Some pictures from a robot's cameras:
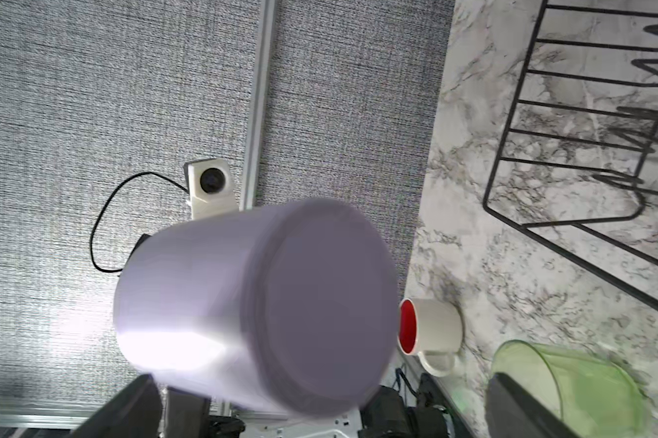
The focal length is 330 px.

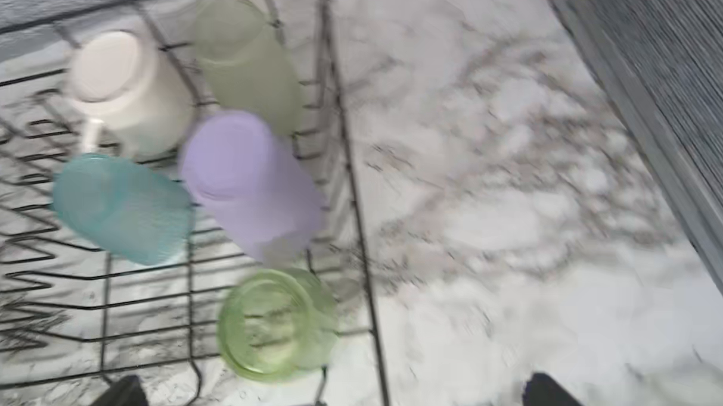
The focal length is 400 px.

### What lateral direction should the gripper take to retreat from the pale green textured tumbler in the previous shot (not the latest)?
Left

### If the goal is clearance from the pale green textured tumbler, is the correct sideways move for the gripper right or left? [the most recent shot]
Right

